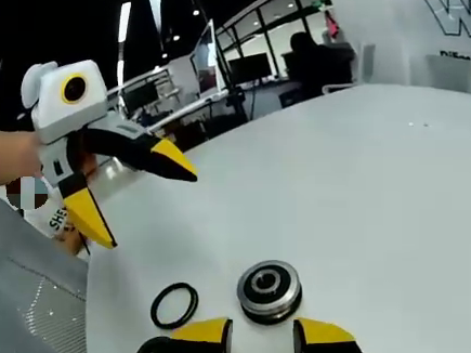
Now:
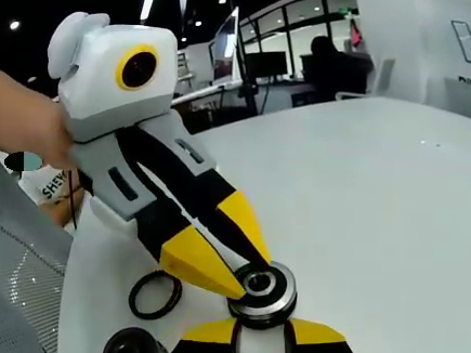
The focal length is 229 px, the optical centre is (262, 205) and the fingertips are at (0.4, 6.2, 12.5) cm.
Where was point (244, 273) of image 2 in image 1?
[252, 273]
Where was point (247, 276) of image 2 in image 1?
[255, 276]
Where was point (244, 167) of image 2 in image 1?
[241, 173]
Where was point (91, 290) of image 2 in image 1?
[113, 309]
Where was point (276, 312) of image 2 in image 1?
[281, 307]
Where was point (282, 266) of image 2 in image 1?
[285, 264]
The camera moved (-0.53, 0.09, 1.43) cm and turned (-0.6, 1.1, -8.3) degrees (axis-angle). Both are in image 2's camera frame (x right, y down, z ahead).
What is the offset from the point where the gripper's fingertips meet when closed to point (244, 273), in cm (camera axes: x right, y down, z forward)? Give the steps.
Same point in image 1: (252, 273)
Lens distortion: small
With the camera's turn undone = (252, 273) rotated by (0.6, -1.1, 8.3) degrees = (238, 268)
Shift in x = 238 - 244 = -6 px, too small to triangulate
Depth ≈ 13.6 cm
Right of the camera ≈ -1.1 cm
Down from the camera ≈ 4.2 cm
From the fingertips = (right, down, depth) - fingertips = (-1.1, 4.2, 13.6) - (0.4, 6.2, 12.5) = (-1.5, -2.0, 1.1) cm
Between the fingers? no
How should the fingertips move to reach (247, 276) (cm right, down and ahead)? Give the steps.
Same point in image 1: (255, 276)
Lens distortion: small
With the camera's turn undone = (255, 276) rotated by (0.6, -1.1, 8.3) degrees = (241, 271)
Shift in x = 241 - 247 = -6 px, too small to triangulate
Depth ≈ 13.2 cm
Right of the camera = (x - centre x) · depth / focal length = (247 - 262) · 13.2 / 229 = -0.9 cm
Down from the camera = (y - centre y) · depth / focal length = (276 - 205) · 13.2 / 229 = 4.1 cm
From the fingertips = (right, down, depth) - fingertips = (-0.9, 4.1, 13.2) - (0.4, 6.2, 12.5) = (-1.3, -2.1, 0.7) cm
Between the fingers? no
